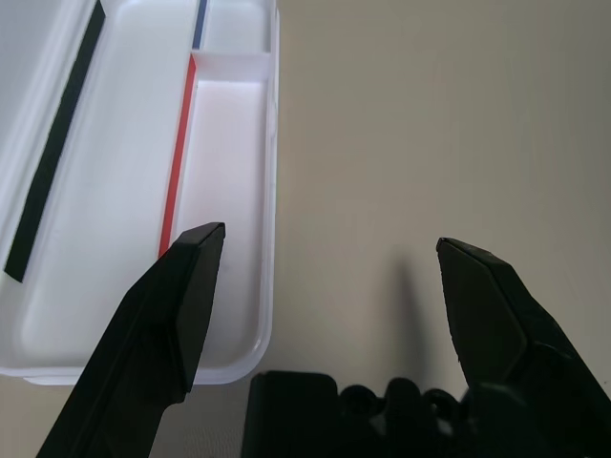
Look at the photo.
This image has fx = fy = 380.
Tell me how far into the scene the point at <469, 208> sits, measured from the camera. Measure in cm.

around 15.0 cm

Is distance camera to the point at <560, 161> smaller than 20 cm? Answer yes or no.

yes

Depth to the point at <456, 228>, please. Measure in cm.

around 14.6 cm

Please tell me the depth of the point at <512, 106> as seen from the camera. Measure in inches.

around 6.9 in

